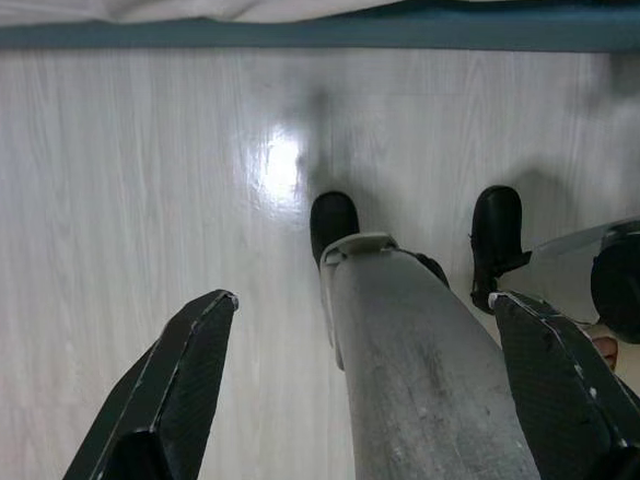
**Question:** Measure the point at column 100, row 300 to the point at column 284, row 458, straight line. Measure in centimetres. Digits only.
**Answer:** 39.3

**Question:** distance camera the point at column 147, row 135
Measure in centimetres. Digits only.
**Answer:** 63.3

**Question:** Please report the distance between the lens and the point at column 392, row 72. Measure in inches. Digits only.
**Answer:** 24.0

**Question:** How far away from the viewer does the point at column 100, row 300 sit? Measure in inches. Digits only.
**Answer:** 26.9

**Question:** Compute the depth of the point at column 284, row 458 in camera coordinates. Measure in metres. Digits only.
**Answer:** 0.741

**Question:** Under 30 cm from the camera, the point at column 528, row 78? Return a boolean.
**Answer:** false

